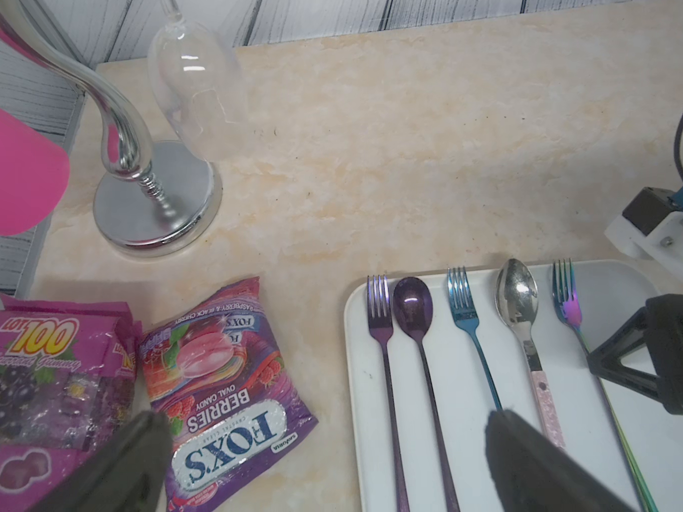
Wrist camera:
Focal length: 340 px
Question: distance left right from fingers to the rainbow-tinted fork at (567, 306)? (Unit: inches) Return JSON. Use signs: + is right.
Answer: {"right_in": 9.4}

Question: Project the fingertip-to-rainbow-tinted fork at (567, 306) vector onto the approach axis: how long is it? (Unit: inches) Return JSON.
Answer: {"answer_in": 7.4}

